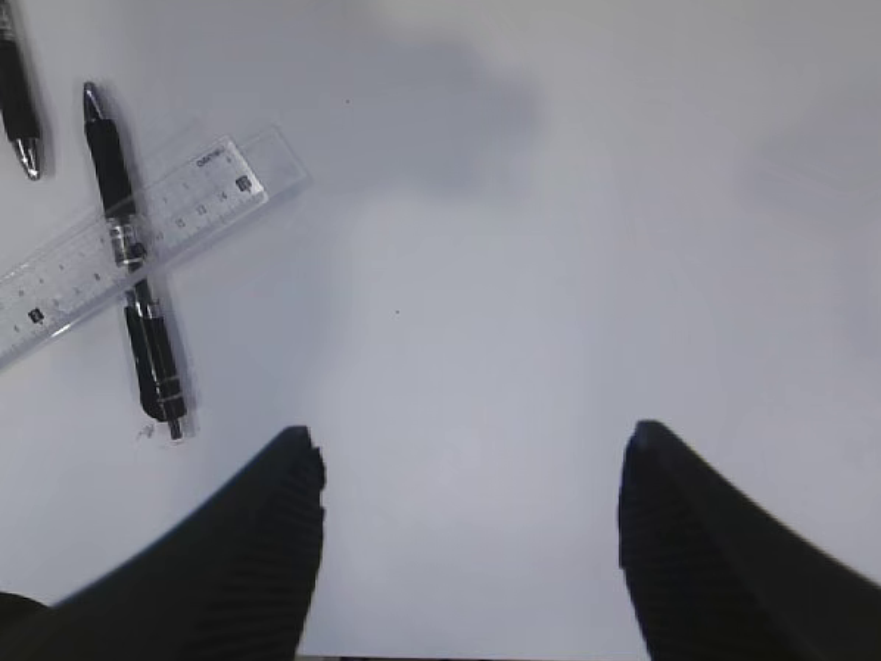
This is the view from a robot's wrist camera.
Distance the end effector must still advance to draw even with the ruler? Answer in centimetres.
17.2 centimeters
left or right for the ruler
left
